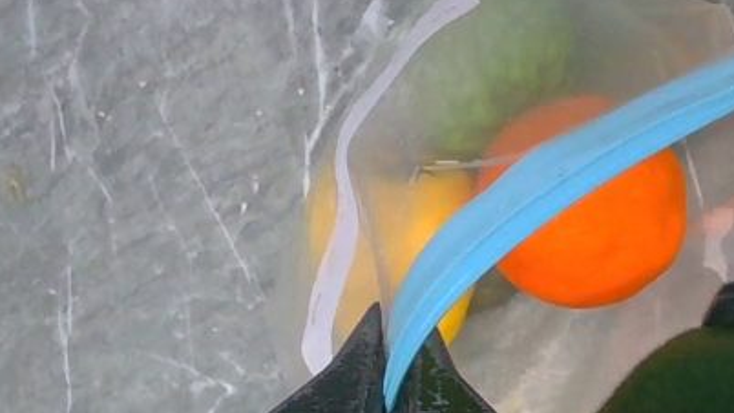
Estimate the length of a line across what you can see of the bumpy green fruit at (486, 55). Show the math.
Physical size ≈ 7.8 cm
Edge pixels: (413, 110), (557, 3)
Size in the image = √((557 - 413)² + (110 - 3)²) = 179 px
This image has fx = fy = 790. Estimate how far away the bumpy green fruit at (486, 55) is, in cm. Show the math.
Distance = focal length × physical size / size in the image = 790 × 7.8 / 179 = 34.4 cm
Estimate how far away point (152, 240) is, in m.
0.389
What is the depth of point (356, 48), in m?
0.357
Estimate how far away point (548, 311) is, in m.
0.365
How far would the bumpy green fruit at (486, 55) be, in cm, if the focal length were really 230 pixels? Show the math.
Distance = focal length × physical size / size in the image = 230 × 7.8 / 179 = 10.0 cm
